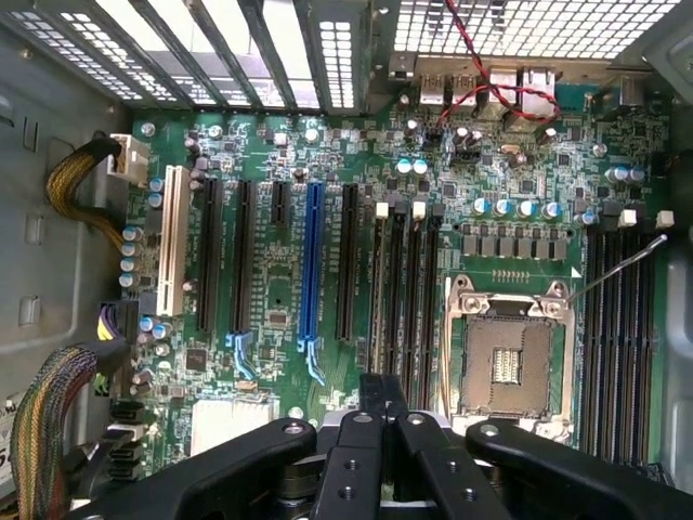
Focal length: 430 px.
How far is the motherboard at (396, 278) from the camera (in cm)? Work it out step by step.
Physical size: about 31.7 cm
Endpoints: (122, 285), (664, 272)
Size in pixels = sqrt((664 - 122)^2 + (285 - 272)^2) = 542 px
Depth = focal length * physical size / size in pixels = 430 * 31.7 / 542 = 25.1 cm
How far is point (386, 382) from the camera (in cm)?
14.5
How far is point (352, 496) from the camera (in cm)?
7.6
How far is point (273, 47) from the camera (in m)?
0.18
